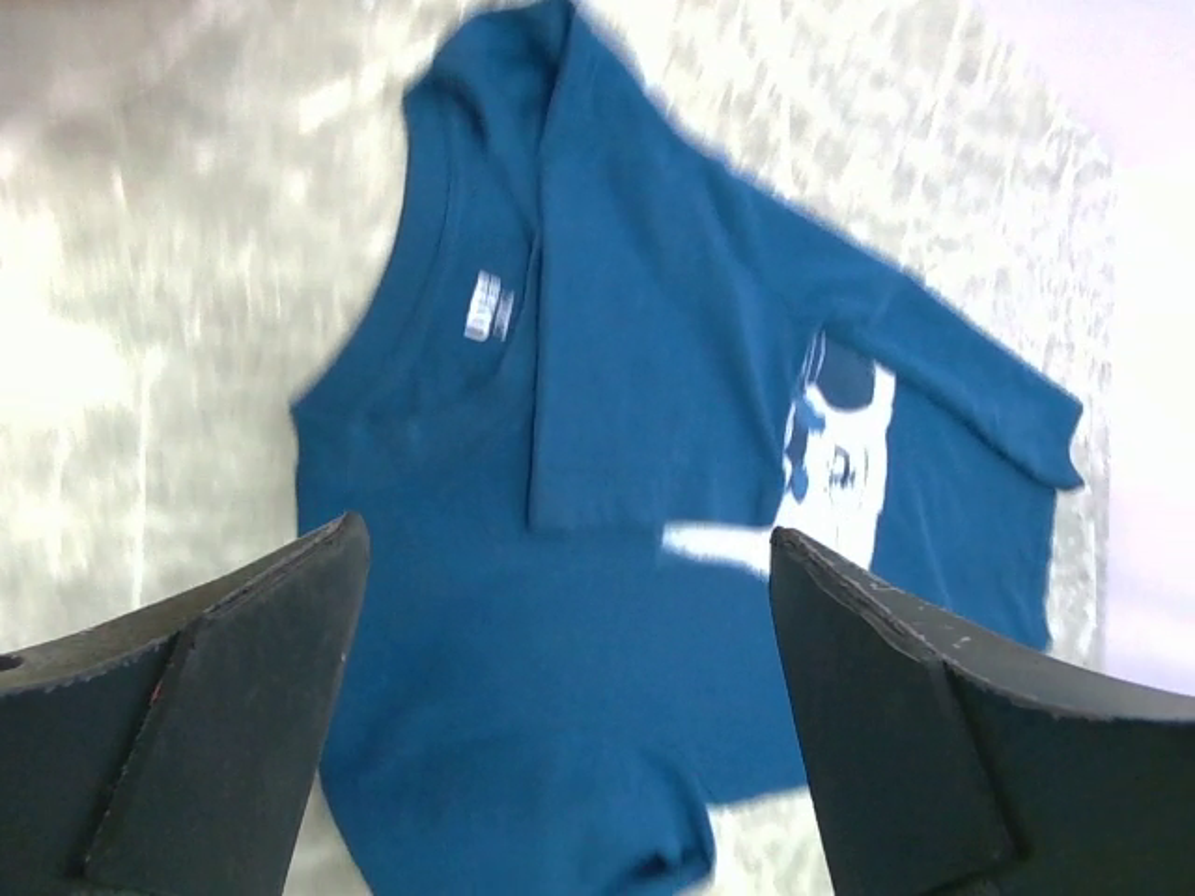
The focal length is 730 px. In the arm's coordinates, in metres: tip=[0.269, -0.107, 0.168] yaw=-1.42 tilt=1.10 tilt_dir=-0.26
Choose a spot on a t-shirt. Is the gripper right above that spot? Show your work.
T-shirt: pixel (583, 378)
Spot straight below the gripper: (324, 521)
Offset right in the image ≈ 0.114 m
Offset up in the image ≈ 0.066 m
Image right, in the arm's axes = (cos(yaw), sin(yaw)) = (cos(-1.42), sin(-1.42)) = (0.150, -0.989)
Image up, in the arm's axes = (-sin(yaw), cos(yaw)) = (0.989, 0.150)
Move = offset right · image right + offset up · image up = 0.114 · (0.150, -0.989) + 0.066 · (0.989, 0.150) = (0.082, -0.103) m
Goal = tip + move = (0.269, -0.107) + (0.082, -0.103) = (0.351, -0.210) m
Length of the move = √(0.082² + (-0.103)²) = 0.132 m
Lined up (within 0.02 m)? 0.132 ≥ 0.02, so no
